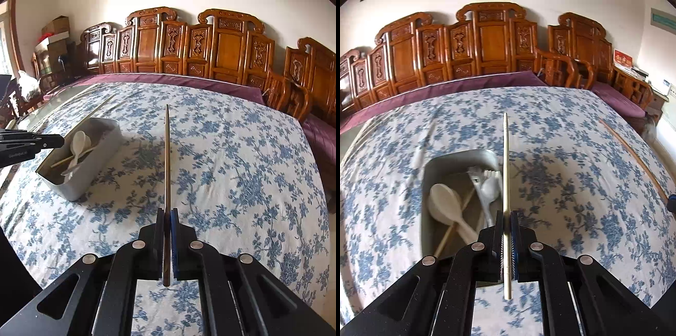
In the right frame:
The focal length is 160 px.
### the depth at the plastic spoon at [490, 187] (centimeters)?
The estimated depth of the plastic spoon at [490, 187] from the camera is 25.6cm.

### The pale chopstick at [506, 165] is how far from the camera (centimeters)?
The pale chopstick at [506, 165] appears at a camera distance of 15.1cm.

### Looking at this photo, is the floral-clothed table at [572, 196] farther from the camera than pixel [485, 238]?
Yes

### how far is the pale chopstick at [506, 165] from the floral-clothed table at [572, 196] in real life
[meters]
The vector from the floral-clothed table at [572, 196] to the pale chopstick at [506, 165] has a length of 0.178m.

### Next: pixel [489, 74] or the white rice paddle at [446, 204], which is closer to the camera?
Out of pixel [489, 74] and the white rice paddle at [446, 204], closest to the camera is the white rice paddle at [446, 204].

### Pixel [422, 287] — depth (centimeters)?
From the lens, pixel [422, 287] is about 4.4cm away.

